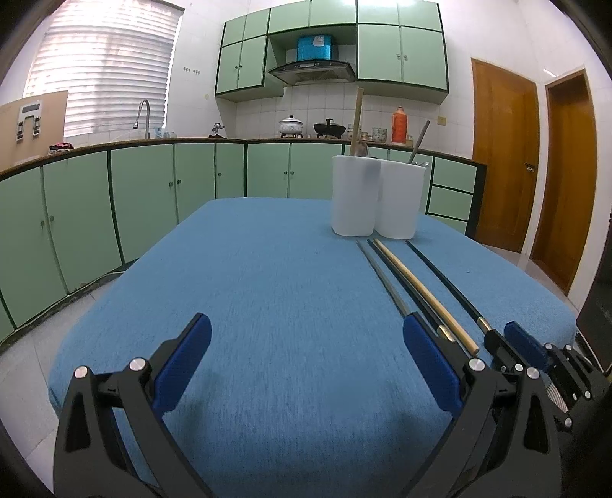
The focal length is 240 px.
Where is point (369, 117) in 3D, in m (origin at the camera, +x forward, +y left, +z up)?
(2.055, -0.626, 1.362)

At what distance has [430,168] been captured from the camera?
1565mm

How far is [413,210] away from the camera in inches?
13.86

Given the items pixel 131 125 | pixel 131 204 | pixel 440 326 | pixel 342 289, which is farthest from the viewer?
pixel 131 125

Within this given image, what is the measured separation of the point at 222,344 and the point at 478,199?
2014mm

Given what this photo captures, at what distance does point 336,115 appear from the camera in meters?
2.161

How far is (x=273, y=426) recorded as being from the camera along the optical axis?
93mm

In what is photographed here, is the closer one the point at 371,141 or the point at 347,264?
the point at 347,264

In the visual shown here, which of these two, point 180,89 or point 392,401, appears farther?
point 180,89

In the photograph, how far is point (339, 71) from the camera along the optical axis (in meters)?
1.677

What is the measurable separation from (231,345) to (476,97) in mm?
2769

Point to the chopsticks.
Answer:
[421,291]

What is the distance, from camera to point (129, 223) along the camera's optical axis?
1.100 meters

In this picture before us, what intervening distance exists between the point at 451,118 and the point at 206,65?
8.538 ft

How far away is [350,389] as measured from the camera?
4.63 inches

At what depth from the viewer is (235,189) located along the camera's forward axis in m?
2.066

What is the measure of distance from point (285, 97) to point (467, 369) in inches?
112.34

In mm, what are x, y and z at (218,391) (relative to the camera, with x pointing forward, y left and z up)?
(109, 50, -78)
